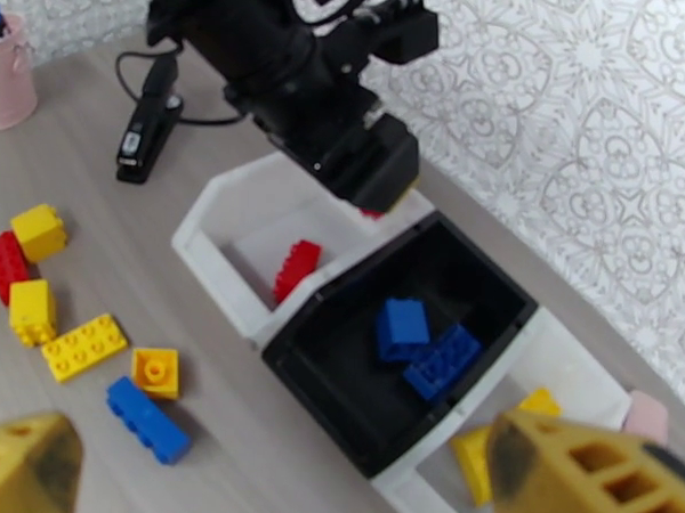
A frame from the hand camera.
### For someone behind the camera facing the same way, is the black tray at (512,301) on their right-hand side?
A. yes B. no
A. yes

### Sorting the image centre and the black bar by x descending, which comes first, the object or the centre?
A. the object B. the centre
B. the centre

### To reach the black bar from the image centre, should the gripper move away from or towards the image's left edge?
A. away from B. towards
B. towards

